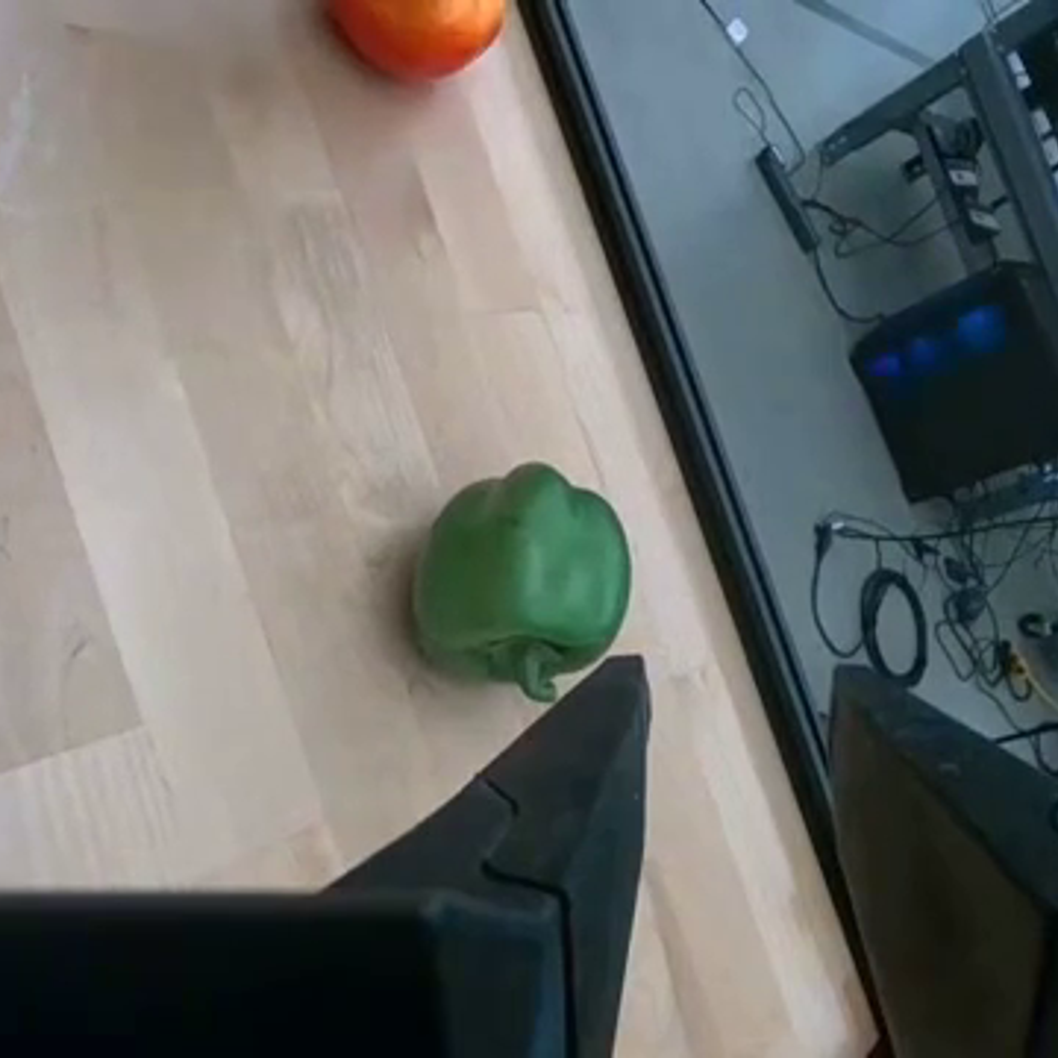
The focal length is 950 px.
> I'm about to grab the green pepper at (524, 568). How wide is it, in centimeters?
Approximately 7.9 cm.
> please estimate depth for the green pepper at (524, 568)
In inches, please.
Approximately 13.3 in.
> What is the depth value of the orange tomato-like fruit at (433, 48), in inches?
About 16.5 in.
